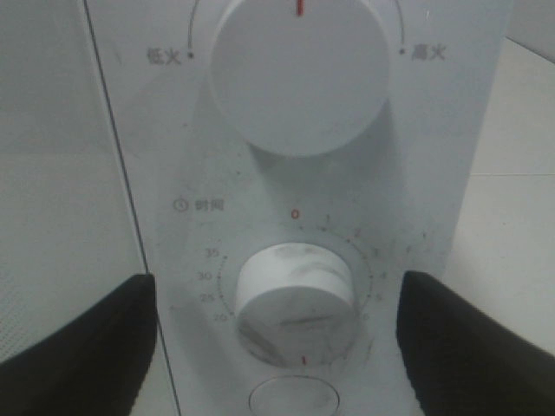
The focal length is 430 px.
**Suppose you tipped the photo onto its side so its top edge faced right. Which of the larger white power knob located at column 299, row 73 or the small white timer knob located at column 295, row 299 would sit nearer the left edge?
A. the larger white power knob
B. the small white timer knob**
B.

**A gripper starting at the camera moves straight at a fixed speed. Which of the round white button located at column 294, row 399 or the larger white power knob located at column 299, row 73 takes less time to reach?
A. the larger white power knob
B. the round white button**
A.

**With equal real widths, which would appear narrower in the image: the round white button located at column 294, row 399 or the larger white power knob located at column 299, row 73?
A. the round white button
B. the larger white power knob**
A.

